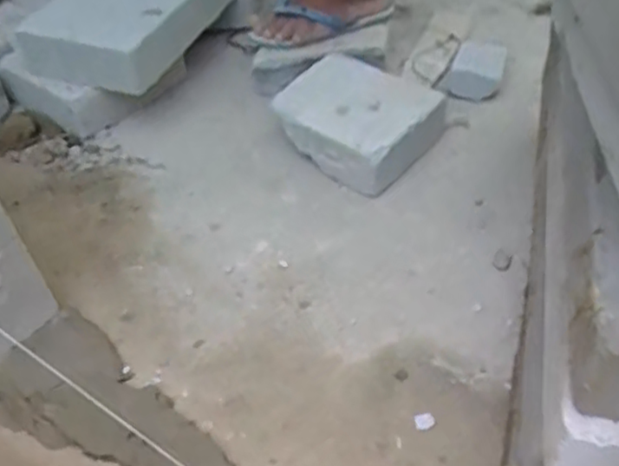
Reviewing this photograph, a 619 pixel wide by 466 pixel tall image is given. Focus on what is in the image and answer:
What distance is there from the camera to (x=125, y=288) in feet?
2.69

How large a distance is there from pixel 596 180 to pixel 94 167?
0.74m

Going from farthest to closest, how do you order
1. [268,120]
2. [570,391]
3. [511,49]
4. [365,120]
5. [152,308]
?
[511,49] → [268,120] → [365,120] → [152,308] → [570,391]

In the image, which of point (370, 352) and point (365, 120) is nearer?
point (370, 352)

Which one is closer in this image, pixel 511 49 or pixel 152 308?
pixel 152 308

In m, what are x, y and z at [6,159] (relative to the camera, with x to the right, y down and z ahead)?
(-0.458, -0.111, 1.006)

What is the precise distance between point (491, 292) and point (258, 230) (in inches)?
12.21

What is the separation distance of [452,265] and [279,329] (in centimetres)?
22.9

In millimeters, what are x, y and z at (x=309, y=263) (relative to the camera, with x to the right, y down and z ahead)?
(-1, 37, 821)

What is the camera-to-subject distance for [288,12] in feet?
3.38

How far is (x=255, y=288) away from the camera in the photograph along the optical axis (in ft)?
2.65

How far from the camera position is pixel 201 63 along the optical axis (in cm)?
111.7

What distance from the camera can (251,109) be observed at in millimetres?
1035

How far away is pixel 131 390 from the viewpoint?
715mm

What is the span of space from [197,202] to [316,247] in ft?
0.67

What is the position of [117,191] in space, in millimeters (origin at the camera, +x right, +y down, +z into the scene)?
(-273, -59, 947)

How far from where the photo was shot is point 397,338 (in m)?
0.75

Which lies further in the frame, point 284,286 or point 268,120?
point 268,120

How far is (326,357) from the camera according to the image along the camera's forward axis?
2.413ft

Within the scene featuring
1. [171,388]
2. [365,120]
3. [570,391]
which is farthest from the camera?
[365,120]

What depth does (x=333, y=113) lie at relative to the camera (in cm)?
91.1

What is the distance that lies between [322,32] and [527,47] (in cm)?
35.1

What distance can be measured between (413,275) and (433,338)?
0.09 meters
